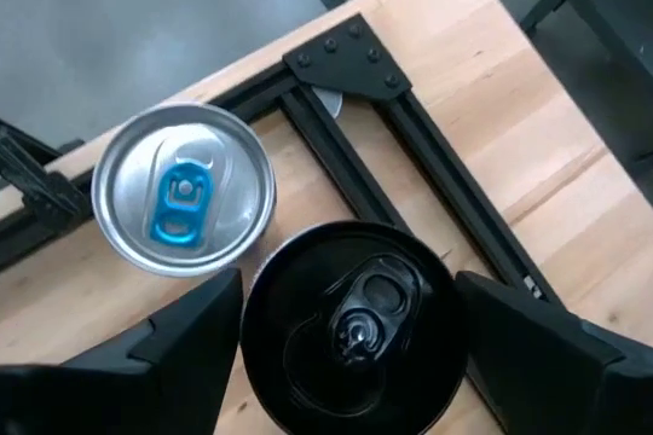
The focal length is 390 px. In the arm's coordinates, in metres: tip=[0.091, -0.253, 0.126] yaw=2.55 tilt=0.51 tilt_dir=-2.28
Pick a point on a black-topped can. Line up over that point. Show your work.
Black-topped can: at (353, 317)
Where the gripper would land: (359, 283)
Error right in the image ≈ -0.004 m
Error up in the image ≈ -0.009 m
Image right, in the arm's axes = (cos(yaw), sin(yaw)) = (cos(2.55), sin(2.55)) = (-0.830, 0.558)
Image up, in the arm's axes = (-sin(yaw), cos(yaw)) = (-0.558, -0.830)
Move = error right × image right + error up × image up = -0.004 × (-0.830, 0.558) + (-0.009) × (-0.558, -0.830) = (0.008, 0.005) m
Goal = tip + move = (0.091, -0.253) + (0.008, 0.005) = (0.099, -0.248) m
Length of the move = √(0.008² + 0.005²) = 0.009 m
Lined up already (within 0.02 m)? 0.009 < 0.02, so yes
